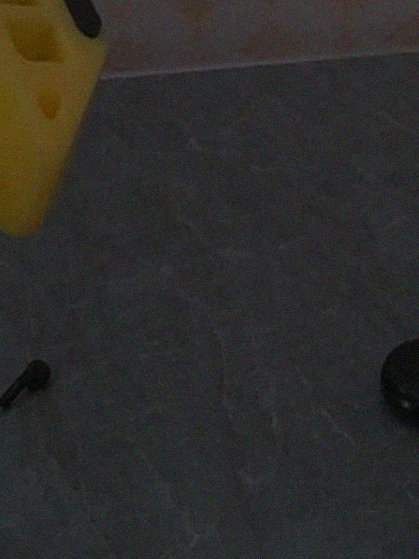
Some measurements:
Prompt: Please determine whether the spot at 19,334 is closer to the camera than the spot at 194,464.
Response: No.

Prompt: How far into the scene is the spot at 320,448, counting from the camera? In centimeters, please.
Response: 39.5 centimetres.

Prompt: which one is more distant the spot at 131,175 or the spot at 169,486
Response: The spot at 131,175.

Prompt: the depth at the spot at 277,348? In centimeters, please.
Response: 44.1 centimetres.

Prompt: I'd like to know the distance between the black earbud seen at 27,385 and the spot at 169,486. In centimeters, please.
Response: 9.5 centimetres.

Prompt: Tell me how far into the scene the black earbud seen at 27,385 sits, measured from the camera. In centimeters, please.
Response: 42.2 centimetres.

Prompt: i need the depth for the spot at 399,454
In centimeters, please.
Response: 39.0 centimetres.

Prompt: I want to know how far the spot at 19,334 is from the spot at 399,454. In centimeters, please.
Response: 21.5 centimetres.

